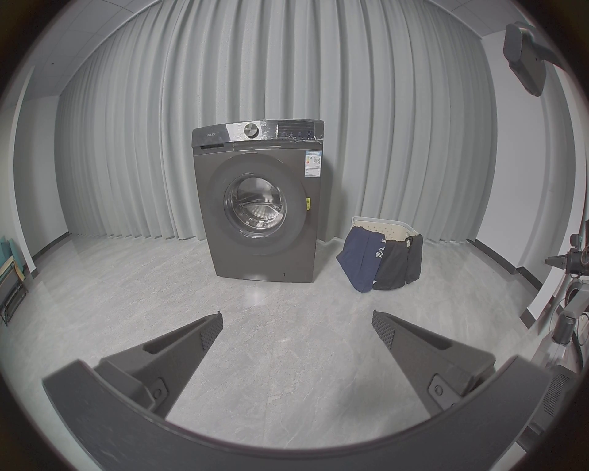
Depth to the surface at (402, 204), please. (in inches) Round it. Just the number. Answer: 50
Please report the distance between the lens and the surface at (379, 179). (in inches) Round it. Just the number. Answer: 45
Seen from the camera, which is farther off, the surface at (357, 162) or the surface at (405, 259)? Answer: surface at (357, 162)
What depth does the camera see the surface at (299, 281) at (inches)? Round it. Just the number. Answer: 36
